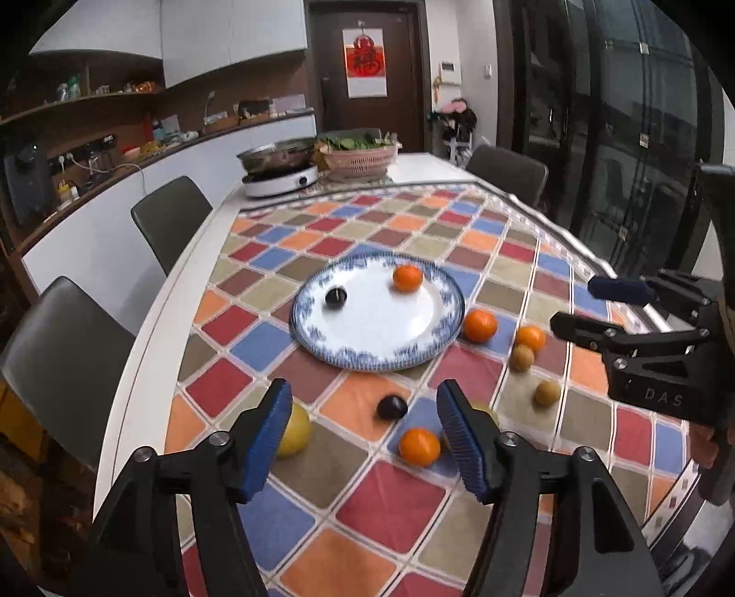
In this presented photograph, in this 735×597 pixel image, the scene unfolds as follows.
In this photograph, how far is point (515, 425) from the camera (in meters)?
0.224

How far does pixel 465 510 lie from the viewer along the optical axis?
0.174 metres

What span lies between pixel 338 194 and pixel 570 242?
23.44 inches

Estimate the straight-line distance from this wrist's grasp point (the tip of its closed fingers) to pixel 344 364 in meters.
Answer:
0.154

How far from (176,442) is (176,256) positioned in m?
0.681

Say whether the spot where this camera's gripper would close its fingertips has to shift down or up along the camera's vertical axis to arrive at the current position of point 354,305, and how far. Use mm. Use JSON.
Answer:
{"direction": "up", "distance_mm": 43}

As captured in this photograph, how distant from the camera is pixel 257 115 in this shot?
1544 mm

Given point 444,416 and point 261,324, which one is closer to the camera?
point 444,416

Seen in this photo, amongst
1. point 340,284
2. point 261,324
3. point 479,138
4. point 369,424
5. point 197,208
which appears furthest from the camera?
point 479,138

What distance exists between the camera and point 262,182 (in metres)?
0.715

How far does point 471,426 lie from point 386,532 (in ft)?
0.515

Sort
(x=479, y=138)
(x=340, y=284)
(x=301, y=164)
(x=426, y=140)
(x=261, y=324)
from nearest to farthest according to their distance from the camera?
(x=261, y=324)
(x=340, y=284)
(x=301, y=164)
(x=479, y=138)
(x=426, y=140)

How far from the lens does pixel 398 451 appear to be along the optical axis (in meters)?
0.223

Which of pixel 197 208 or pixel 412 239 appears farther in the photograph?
pixel 197 208

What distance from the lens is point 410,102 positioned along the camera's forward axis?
6.325ft

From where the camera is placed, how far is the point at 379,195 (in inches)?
27.26

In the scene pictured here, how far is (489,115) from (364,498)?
2279 millimetres

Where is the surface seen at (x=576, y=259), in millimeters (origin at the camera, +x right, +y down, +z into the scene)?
(413, -102, 429)

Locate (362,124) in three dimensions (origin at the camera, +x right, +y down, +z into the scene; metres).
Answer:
(-0.014, -1.586, 2.013)

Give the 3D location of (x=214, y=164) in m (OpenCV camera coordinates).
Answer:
(-1.041, -1.024, 1.566)

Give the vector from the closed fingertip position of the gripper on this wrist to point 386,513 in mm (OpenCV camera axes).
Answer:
(17, 123, 51)

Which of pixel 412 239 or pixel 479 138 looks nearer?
pixel 412 239

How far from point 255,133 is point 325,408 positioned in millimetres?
1940

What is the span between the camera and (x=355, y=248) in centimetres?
48.2

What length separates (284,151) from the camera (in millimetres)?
673

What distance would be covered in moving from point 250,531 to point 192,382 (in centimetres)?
19.0

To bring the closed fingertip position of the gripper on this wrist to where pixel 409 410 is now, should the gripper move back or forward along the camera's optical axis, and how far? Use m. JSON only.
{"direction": "forward", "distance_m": 0.121}
